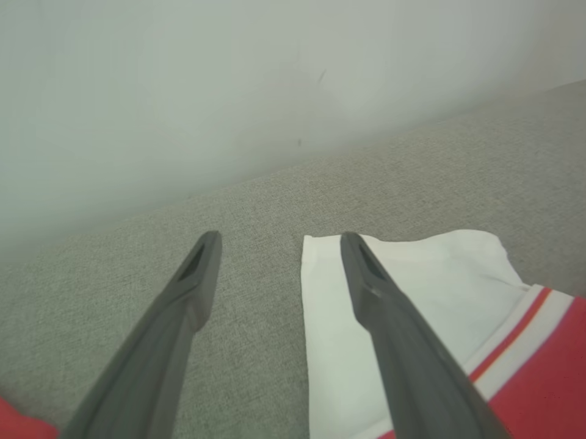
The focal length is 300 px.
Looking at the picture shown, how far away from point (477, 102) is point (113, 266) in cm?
60.5

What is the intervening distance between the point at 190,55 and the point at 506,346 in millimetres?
346

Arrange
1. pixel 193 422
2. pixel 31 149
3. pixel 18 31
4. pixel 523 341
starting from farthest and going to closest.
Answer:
pixel 31 149
pixel 18 31
pixel 523 341
pixel 193 422

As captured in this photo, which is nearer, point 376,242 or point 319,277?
point 319,277

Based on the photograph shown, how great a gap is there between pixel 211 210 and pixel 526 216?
25.0cm

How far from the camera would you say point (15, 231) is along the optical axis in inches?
13.37

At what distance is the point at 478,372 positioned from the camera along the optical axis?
0.526 feet

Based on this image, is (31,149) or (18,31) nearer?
(18,31)

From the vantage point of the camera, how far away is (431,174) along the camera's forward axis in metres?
0.281

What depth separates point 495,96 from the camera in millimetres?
540

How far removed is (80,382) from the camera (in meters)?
0.149

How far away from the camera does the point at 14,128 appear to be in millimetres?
266

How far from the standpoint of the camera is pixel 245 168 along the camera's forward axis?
0.421 meters

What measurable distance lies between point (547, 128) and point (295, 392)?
1.290 feet

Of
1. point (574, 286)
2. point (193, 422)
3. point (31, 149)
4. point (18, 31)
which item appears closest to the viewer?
point (193, 422)

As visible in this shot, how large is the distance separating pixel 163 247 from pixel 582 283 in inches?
11.11

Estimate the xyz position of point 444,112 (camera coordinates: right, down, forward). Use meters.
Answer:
(0.255, -0.181, 0.514)

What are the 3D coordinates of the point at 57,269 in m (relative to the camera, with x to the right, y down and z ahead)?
(-0.171, 0.037, 0.203)

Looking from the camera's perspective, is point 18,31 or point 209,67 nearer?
point 18,31

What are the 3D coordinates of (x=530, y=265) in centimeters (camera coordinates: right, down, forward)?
(15.8, 3.1, 20.9)

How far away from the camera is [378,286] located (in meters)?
0.084

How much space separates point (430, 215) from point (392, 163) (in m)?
0.074

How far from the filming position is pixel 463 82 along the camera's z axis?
0.485 meters
